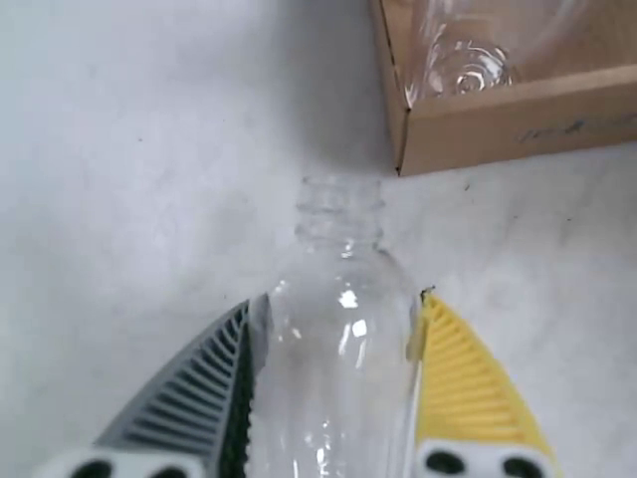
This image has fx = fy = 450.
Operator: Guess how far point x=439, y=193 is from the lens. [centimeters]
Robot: 16.3 cm
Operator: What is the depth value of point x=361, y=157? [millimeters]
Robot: 168 mm
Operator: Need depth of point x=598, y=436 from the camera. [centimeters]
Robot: 14.2 cm
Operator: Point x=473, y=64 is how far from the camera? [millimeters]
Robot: 168 mm
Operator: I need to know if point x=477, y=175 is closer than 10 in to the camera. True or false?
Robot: true
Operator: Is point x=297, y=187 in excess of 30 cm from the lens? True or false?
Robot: false
